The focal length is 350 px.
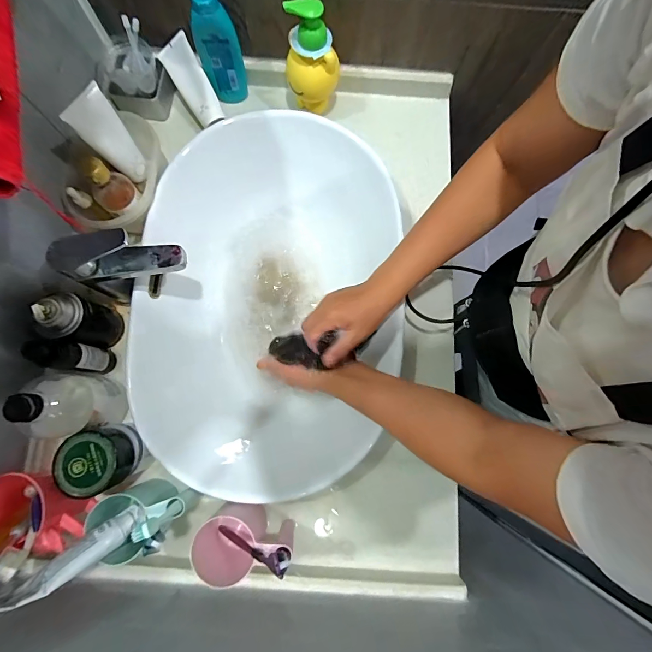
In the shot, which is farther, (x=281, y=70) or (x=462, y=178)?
(x=281, y=70)

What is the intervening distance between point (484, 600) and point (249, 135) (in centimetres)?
75.3

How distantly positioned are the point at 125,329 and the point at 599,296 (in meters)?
0.589

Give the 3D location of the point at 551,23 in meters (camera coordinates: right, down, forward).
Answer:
(0.329, -0.441, 0.513)

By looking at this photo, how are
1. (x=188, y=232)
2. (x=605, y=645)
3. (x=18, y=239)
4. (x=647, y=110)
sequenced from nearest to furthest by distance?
(x=647, y=110) → (x=605, y=645) → (x=18, y=239) → (x=188, y=232)

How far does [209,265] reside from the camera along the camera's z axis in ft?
2.017

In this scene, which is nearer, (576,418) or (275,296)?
(576,418)

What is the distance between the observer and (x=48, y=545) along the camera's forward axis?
39.3 cm

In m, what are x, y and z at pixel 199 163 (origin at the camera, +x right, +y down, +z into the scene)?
(-0.205, -0.264, 0.570)

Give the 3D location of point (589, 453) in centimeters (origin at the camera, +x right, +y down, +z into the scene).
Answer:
(17.2, 8.3, 22.9)

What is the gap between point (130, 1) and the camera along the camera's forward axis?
52.4cm

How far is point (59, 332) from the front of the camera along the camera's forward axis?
1.456 ft

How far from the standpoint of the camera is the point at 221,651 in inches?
13.98

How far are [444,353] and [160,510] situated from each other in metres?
0.437

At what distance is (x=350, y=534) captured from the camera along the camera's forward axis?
49.9 cm

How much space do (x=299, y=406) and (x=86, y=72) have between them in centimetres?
63.8

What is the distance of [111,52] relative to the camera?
0.573 metres

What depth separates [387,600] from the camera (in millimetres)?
447

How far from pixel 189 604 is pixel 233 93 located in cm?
76.1

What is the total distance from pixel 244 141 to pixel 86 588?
65.3cm

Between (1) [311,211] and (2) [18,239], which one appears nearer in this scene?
(2) [18,239]

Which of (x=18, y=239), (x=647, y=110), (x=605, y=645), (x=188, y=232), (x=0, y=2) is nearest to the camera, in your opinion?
(x=647, y=110)

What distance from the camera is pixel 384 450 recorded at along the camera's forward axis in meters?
0.517
